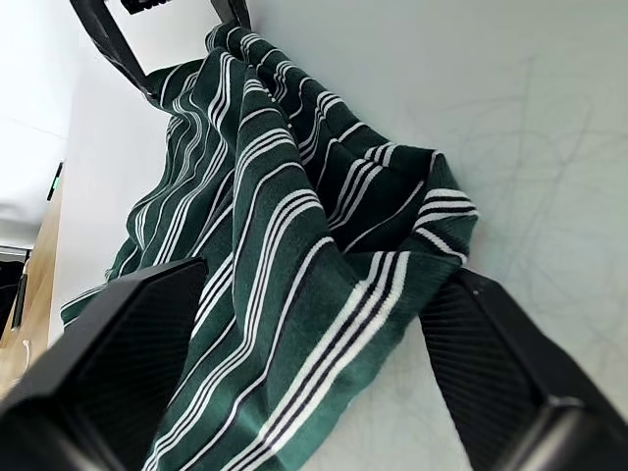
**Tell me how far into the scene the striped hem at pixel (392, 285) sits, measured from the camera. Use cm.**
about 7.7 centimeters

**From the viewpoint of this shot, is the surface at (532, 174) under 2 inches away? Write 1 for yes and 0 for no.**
0

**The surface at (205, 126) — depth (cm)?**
about 20.9 centimeters

